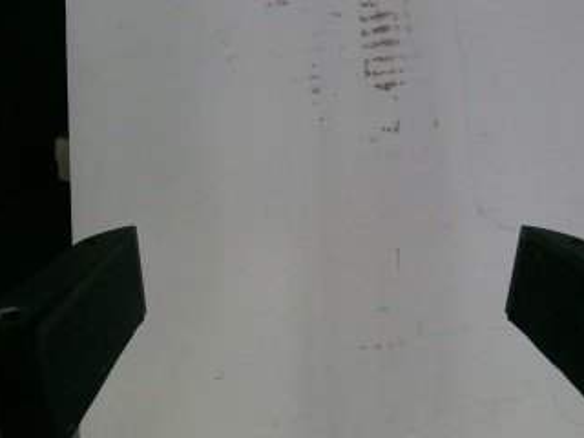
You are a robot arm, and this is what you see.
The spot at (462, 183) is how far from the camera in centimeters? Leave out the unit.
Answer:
30.3
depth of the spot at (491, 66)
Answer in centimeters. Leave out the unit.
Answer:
30.9
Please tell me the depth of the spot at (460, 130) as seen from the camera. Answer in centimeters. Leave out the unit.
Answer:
30.5
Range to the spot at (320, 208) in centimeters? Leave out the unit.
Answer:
29.6
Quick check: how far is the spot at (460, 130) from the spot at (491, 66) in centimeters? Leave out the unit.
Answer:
5.8
